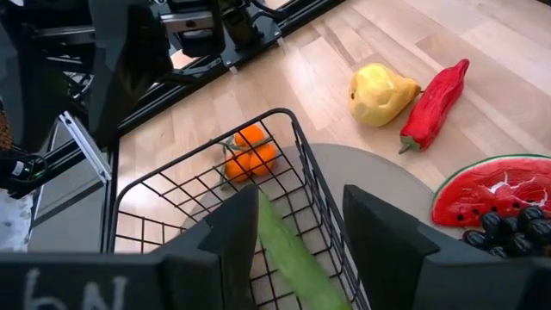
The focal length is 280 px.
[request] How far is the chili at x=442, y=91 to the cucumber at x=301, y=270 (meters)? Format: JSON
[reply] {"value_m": 0.271}
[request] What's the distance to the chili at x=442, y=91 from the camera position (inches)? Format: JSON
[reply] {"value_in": 13.0}
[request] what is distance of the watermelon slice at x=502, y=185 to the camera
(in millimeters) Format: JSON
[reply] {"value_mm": 257}
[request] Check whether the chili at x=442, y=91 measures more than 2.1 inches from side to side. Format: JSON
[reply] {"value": false}
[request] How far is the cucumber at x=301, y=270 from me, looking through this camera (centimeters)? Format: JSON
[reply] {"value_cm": 30.5}
